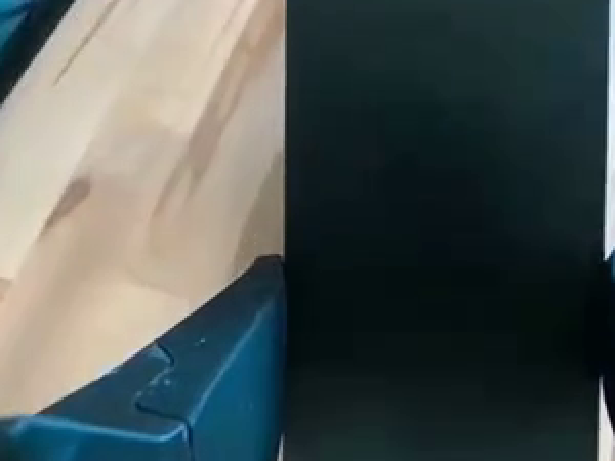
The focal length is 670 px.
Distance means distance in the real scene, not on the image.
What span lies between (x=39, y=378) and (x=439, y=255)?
0.778 ft

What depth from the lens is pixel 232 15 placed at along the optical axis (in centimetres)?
38.0

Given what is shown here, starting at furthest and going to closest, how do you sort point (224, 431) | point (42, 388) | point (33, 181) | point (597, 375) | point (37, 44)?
point (37, 44) > point (33, 181) > point (42, 388) > point (597, 375) > point (224, 431)

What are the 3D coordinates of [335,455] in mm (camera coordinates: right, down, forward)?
(4, 33, 101)

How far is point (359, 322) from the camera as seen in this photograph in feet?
0.324

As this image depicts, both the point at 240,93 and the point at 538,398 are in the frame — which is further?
the point at 240,93

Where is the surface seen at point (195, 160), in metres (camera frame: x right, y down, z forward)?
(-0.054, -0.035, 0.335)

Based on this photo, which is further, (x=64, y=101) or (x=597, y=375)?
(x=64, y=101)

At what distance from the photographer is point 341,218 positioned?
3.87 inches

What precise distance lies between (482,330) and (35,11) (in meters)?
0.363

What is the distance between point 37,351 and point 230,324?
240 mm

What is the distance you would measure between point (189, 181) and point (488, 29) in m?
0.252

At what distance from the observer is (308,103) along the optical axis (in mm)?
99

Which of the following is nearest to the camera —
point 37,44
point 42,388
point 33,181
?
point 42,388

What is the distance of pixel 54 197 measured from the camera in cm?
32.8

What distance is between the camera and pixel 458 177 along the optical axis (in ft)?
0.311

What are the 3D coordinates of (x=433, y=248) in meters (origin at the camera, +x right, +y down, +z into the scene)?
(0.018, 0.003, 0.096)

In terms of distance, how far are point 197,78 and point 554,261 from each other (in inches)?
11.57

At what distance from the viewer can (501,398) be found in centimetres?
9.7

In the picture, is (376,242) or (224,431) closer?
(224,431)

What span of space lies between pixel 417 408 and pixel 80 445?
0.063m

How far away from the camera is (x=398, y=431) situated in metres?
0.100

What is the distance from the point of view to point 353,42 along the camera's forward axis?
0.096 meters
